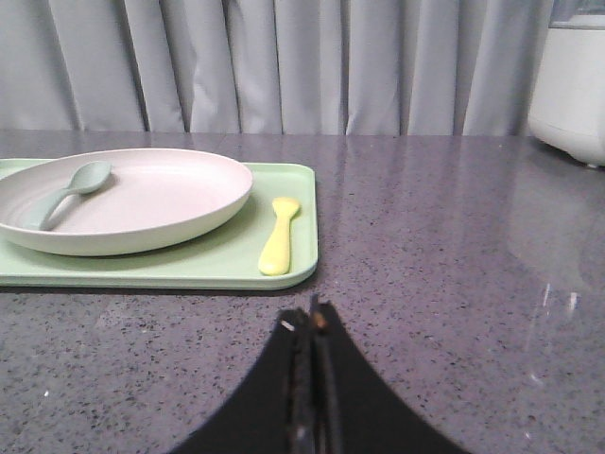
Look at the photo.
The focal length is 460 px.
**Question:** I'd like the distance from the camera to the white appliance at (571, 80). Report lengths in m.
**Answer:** 0.550 m

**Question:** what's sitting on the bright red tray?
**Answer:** the tray is actually light green, and it has a pale pink dish and a yellow utensil on it.

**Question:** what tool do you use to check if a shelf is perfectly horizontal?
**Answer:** a spirit level

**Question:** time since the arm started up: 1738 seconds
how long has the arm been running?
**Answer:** 1738 seconds

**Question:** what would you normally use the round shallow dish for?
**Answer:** it's normally used for holding or serving food.

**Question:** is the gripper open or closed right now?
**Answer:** it looks closed, with its dark tips close together.

